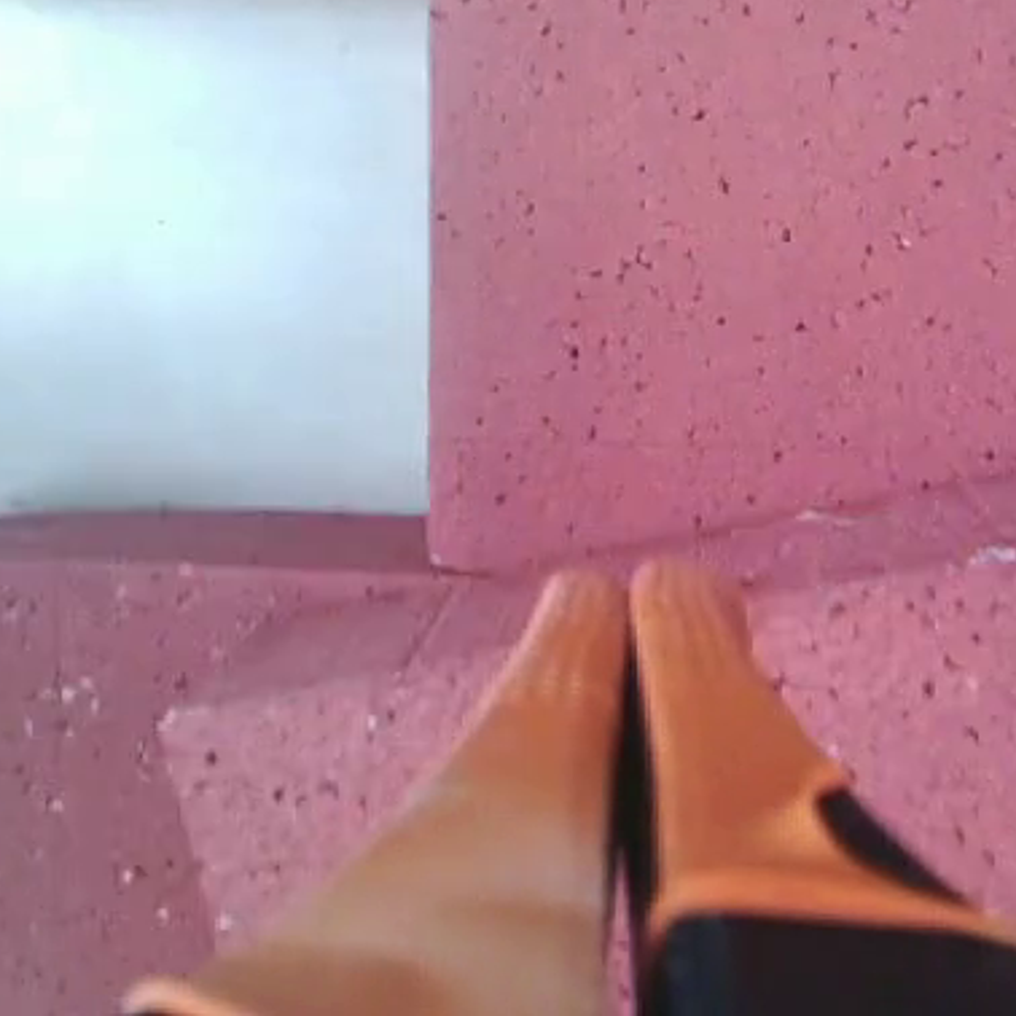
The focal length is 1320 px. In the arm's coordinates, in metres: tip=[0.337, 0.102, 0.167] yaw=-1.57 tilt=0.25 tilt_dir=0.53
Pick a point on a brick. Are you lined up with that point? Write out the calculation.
Brick: at (815, 237)
Spot straight below the gripper: (715, 386)
Offset right in the picture ~ 0.018 m
Offset up in the picture ~ 0.028 m
Picture right, in the arm's axes = (cos(yaw), sin(yaw)) = (cos(-1.57), sin(-1.57)) = (0.001, -1.000)
Picture up, in the arm's axes = (-sin(yaw), cos(yaw)) = (1.000, 0.001)
Move = offset right * picture right + offset up * picture up = 0.018 * (0.001, -1.000) + 0.028 * (1.000, 0.001) = (0.028, -0.018) m
Target = tip + move = (0.337, 0.102) + (0.028, -0.018) = (0.365, 0.084) m
Distance to move = sqrt(0.028**2 + (-0.018)**2) = 0.033 m
Lined up (within 0.02 m)? 0.033 >= 0.02, so no
